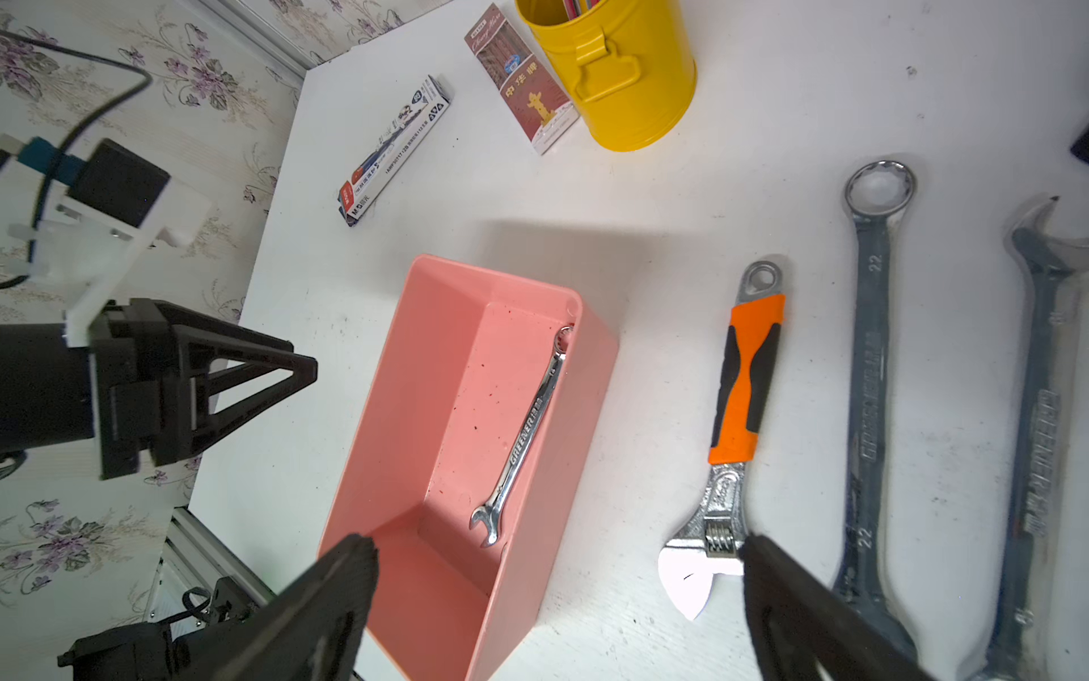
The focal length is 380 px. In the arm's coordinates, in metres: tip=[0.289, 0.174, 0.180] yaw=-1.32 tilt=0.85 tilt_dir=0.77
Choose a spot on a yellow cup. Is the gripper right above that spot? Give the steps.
Yellow cup: at (625, 76)
Where the gripper would land: (683, 488)
Gap right in the image ≈ -0.003 m
Gap up in the image ≈ 0.238 m
Image right, in the arm's axes = (cos(yaw), sin(yaw)) = (cos(-1.32), sin(-1.32)) = (0.248, -0.969)
Image up, in the arm's axes = (-sin(yaw), cos(yaw)) = (0.969, 0.248)
Move = gap right × image right + gap up × image up = -0.003 × (0.248, -0.969) + 0.238 × (0.969, 0.248) = (0.230, 0.062) m
Goal = tip + move = (0.289, 0.174) + (0.230, 0.062) = (0.519, 0.236) m
Distance to move = √(0.230² + 0.062²) = 0.238 m
Lined up (within 0.02 m)? 0.238 ≥ 0.02, so no
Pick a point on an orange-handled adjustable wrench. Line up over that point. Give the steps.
Orange-handled adjustable wrench: at (745, 383)
Where the gripper would land: (683, 488)
Gap right in the image ≈ 0.043 m
Gap up in the image ≈ 0.058 m
Image right, in the arm's axes = (cos(yaw), sin(yaw)) = (cos(-1.32), sin(-1.32)) = (0.248, -0.969)
Image up, in the arm's axes = (-sin(yaw), cos(yaw)) = (0.969, 0.248)
Move = gap right × image right + gap up × image up = 0.043 × (0.248, -0.969) + 0.058 × (0.969, 0.248) = (0.067, -0.027) m
Goal = tip + move = (0.289, 0.174) + (0.067, -0.027) = (0.356, 0.147) m
Distance to move = √(0.067² + (-0.027)²) = 0.072 m
Lined up before moving (within 0.02 m)? 0.072 ≥ 0.02, so no
